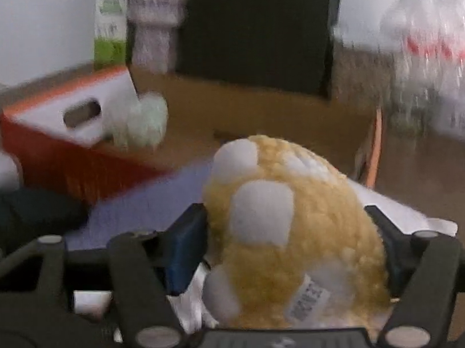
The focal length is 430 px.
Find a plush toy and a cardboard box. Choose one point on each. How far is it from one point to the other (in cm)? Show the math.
Plush toy: at (295, 253), depth ≈ 10.1 cm
Cardboard box: at (60, 137), depth ≈ 32.0 cm
Offset in the image plane ≈ 19.1 cm
Depth offset = 32.0 - 10.1 = 21.9 cm
Distance = √(offset in the image plane² + depth offset²) = √(19.1² + 21.9²) = 29.1 cm
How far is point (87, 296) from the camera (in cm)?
22.5
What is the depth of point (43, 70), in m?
1.010
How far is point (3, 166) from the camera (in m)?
0.312
